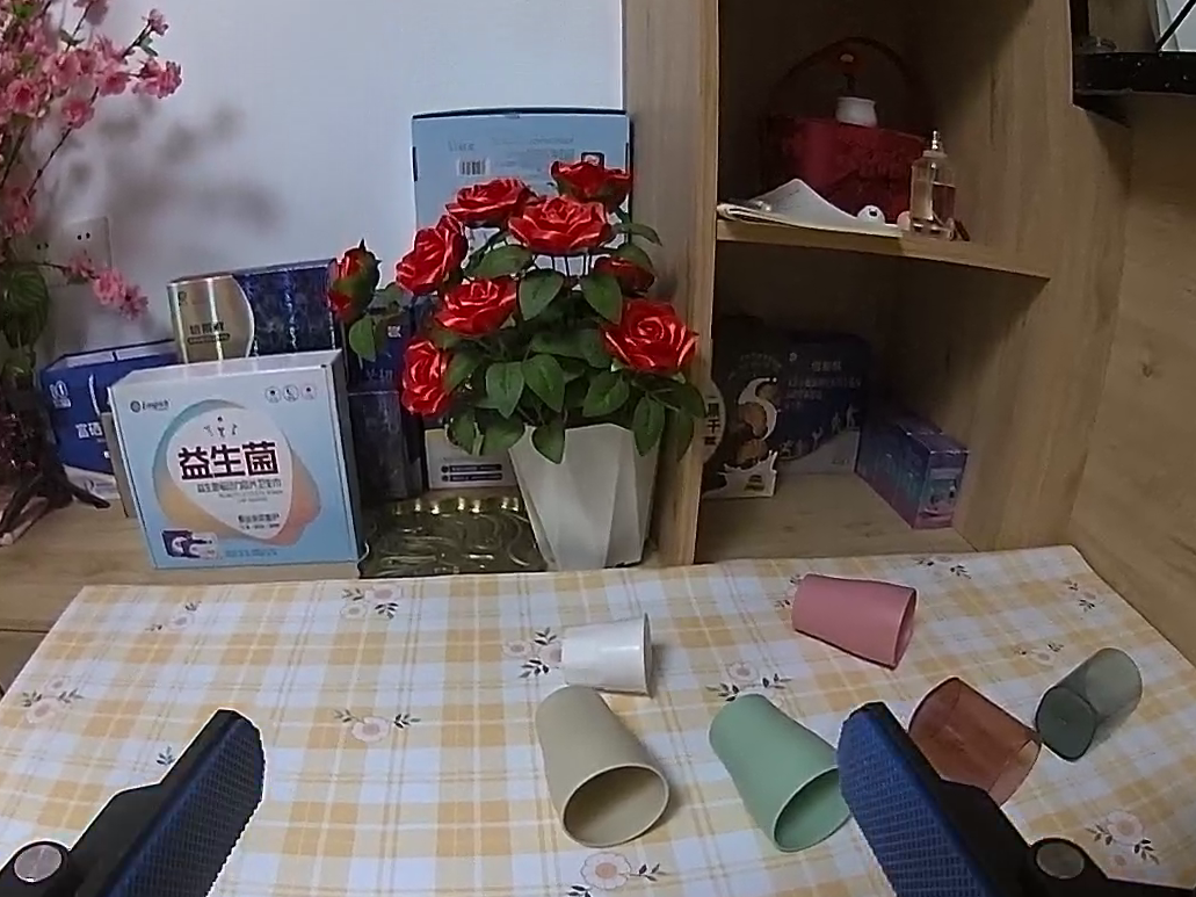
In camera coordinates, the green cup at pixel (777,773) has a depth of 407 mm.
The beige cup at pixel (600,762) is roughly 66 mm across.
